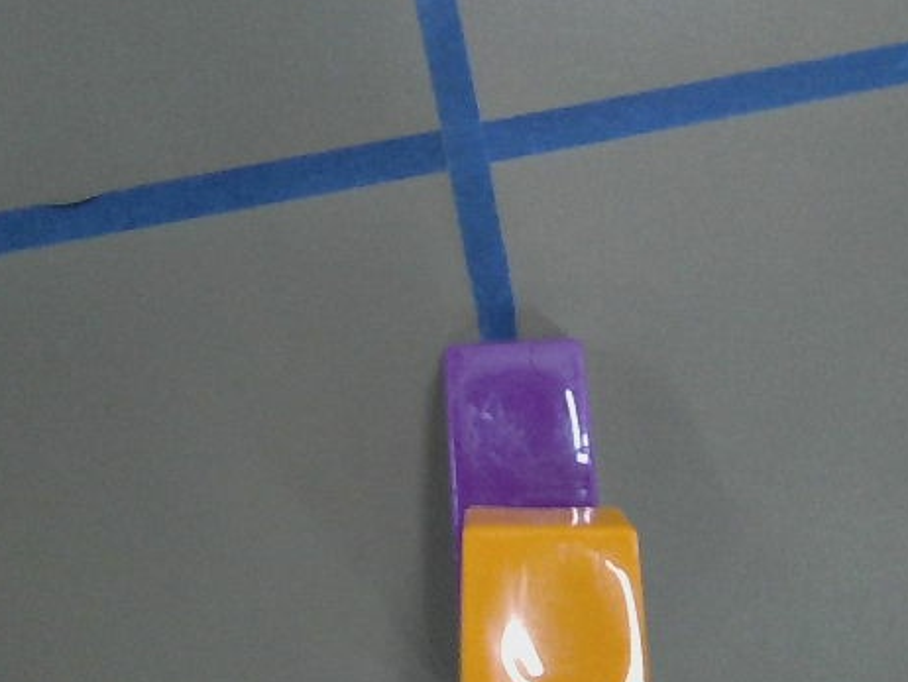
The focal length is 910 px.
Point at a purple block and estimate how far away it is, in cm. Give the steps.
Location: (519, 423)
Endpoints: (449, 440), (590, 432)
Apparent size = √((590 − 449)² + (440 − 432)²) = 141 px
Real size ≈ 3.1 cm
Distance from the camera = focal length × real size / apparent size = 910 × 3.1 / 141 = 20.0 cm
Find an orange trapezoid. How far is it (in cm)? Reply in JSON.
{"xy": [555, 643], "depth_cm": 15.7}
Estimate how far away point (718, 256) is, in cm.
22.2
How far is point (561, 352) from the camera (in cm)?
20.2
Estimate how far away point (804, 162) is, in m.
0.222
